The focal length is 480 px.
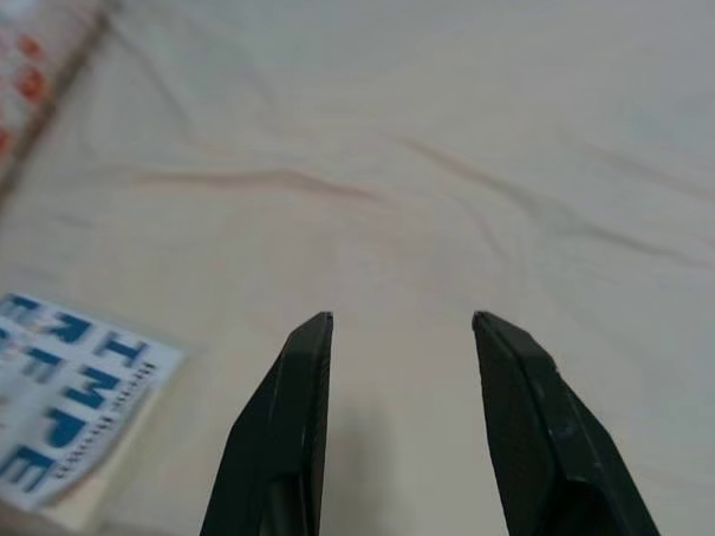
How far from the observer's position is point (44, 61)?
56.3 cm

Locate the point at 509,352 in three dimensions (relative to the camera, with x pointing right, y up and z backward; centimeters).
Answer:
(2.8, -1.5, -8.7)

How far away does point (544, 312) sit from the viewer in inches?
15.23

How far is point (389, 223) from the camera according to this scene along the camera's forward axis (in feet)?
1.478

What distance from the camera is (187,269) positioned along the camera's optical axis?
1.470 feet

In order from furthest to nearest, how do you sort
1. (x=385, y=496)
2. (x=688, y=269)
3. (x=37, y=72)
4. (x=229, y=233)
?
(x=37, y=72), (x=229, y=233), (x=688, y=269), (x=385, y=496)

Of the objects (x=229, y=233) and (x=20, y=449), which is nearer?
(x=20, y=449)

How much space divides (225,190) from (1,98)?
260mm

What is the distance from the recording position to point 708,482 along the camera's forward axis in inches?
12.03

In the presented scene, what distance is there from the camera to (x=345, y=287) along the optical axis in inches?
16.55

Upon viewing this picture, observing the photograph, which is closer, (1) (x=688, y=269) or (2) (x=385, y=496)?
(2) (x=385, y=496)

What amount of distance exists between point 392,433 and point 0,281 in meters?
0.405

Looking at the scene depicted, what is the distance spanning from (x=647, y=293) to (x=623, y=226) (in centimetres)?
6.9

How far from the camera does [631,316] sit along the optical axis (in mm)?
376

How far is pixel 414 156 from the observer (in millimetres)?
492

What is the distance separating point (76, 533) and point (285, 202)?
1.041 ft

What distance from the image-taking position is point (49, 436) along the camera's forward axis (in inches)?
14.93

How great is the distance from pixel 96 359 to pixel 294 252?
7.59 inches

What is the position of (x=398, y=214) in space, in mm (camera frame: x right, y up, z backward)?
(39, 50, -455)

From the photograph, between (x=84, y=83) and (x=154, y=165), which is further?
(x=84, y=83)

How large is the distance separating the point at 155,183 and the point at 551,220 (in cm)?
39.9

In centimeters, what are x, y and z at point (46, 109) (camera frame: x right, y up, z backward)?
(-37.7, 19.3, -58.4)

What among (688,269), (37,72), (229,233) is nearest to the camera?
(688,269)
